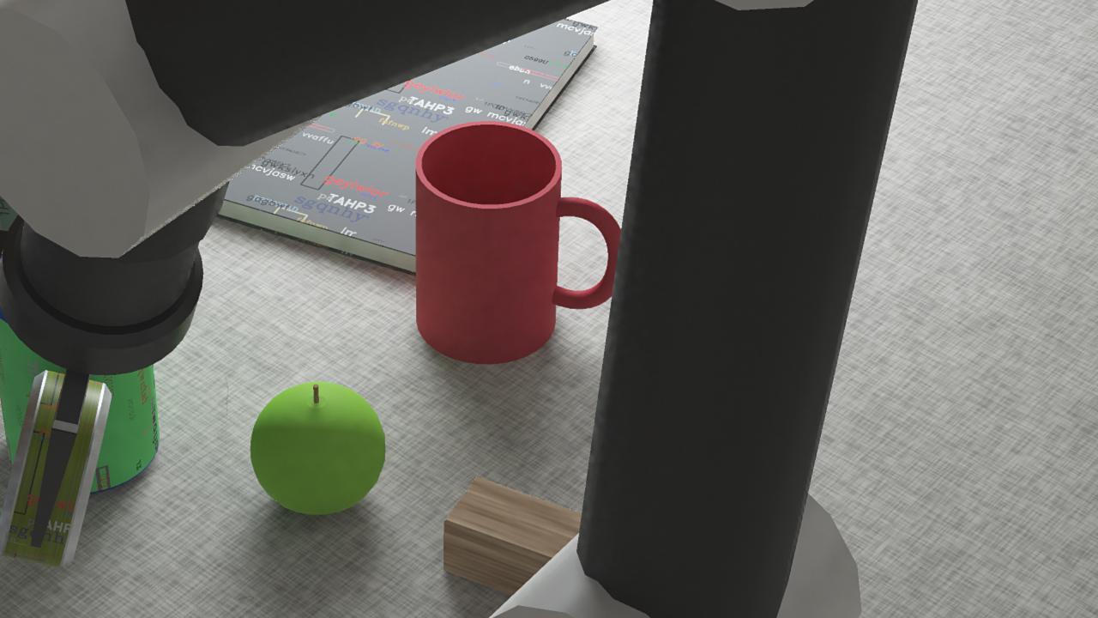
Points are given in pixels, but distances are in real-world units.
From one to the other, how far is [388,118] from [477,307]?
0.203 meters

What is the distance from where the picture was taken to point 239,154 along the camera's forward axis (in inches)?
35.54

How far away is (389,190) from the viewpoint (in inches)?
55.41

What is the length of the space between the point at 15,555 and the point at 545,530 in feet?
0.787

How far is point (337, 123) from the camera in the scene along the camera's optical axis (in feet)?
4.771

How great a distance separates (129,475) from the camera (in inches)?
48.72

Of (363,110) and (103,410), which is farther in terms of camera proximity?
(363,110)

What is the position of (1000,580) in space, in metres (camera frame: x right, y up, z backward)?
(0.214, -0.129, -1.211)

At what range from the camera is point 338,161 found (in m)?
1.426

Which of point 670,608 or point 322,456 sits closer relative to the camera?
point 670,608

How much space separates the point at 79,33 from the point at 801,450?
277mm

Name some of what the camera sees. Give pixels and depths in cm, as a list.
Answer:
- mug (498, 248): 127.1 cm

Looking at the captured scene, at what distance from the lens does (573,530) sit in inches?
46.46

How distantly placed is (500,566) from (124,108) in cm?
40.1

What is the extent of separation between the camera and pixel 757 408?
0.803 m

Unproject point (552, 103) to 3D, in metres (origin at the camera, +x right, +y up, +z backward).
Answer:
(0.002, 0.121, -1.499)

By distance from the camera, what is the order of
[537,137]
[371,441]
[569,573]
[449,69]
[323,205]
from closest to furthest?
[569,573]
[371,441]
[537,137]
[323,205]
[449,69]

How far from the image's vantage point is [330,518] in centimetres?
123.0
